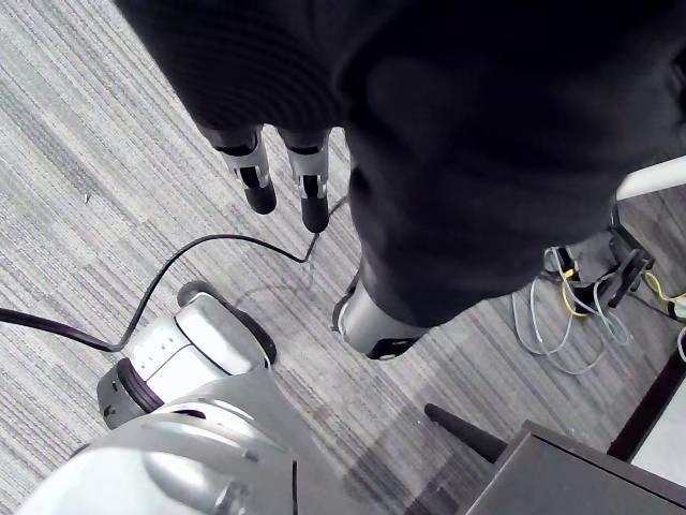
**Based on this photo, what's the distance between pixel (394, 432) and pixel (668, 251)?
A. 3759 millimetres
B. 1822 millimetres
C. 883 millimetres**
C

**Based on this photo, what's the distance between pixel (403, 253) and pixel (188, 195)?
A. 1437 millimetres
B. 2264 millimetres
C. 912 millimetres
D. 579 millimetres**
D

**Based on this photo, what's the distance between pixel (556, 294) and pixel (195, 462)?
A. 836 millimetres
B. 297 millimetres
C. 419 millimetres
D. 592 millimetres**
A

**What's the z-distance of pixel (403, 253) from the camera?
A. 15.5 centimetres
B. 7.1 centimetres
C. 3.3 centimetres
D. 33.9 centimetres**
B

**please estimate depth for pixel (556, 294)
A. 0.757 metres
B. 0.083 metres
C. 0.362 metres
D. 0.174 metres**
A

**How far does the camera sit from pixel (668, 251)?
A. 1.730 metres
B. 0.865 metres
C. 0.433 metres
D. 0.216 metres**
B

